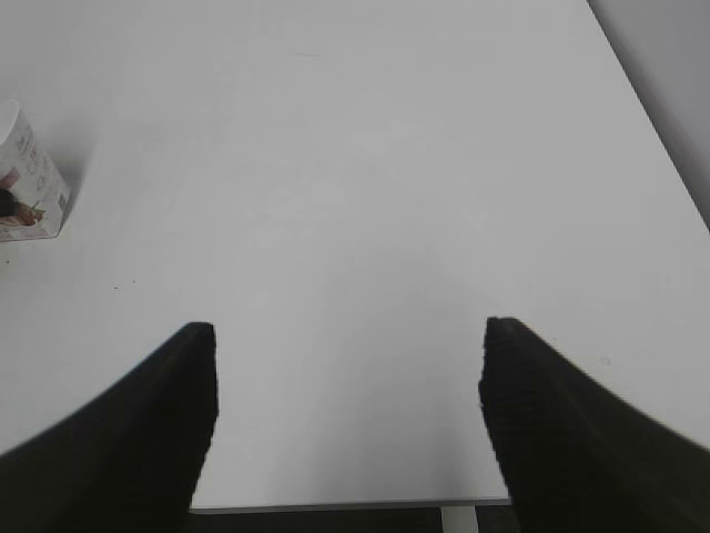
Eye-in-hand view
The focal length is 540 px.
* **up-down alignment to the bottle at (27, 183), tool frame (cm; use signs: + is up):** -5
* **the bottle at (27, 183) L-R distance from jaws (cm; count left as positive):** 23
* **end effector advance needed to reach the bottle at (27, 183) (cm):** 28
